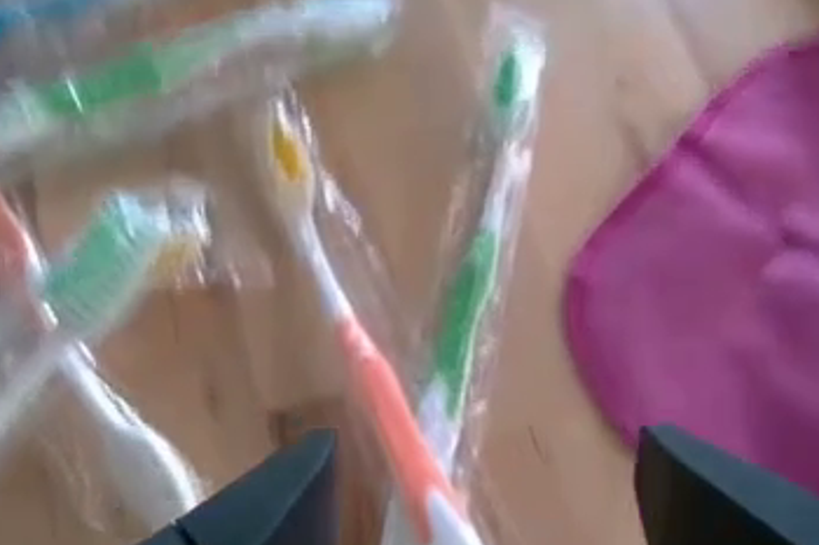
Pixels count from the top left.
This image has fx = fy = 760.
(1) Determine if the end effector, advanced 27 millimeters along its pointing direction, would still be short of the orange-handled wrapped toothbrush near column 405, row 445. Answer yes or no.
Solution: Yes
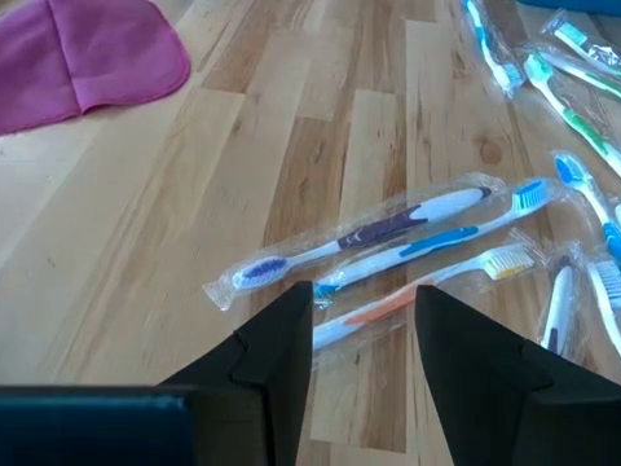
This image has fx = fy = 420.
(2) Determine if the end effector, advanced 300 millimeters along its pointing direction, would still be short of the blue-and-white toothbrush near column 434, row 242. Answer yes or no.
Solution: No
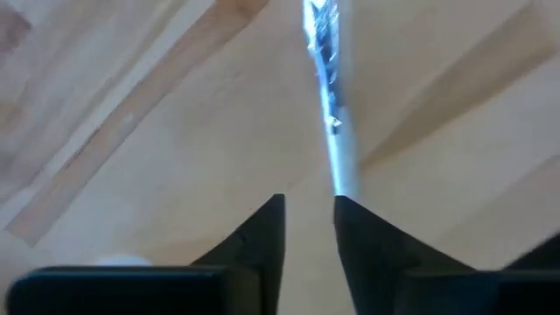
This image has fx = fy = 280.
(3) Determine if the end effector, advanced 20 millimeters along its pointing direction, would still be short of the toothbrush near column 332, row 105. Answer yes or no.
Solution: Yes
